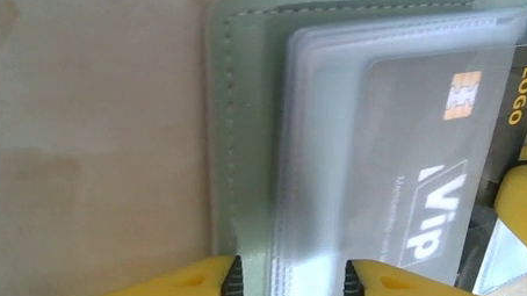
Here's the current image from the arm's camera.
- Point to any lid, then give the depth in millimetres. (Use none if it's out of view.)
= none
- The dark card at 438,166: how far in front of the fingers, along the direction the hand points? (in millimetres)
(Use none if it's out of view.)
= 21
